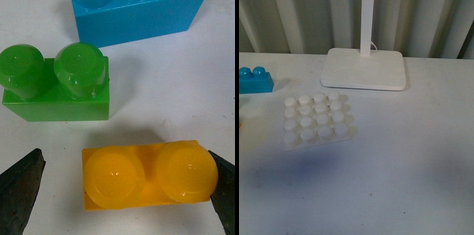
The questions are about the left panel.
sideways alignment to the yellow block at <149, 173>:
0.5 in to the right
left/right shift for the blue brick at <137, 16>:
0.6 in to the right
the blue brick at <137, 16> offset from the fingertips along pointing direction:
3.2 in
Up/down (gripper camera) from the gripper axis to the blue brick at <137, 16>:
up
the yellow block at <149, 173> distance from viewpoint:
3.7 in
